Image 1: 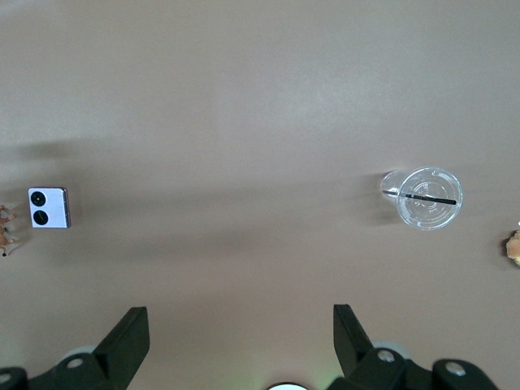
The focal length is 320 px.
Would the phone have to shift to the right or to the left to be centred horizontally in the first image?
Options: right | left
right
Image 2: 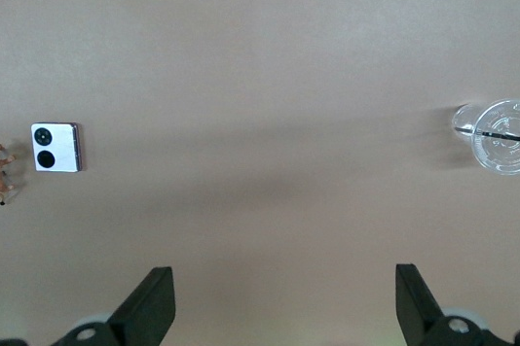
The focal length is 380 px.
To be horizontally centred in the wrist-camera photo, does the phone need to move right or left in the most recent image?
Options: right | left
right
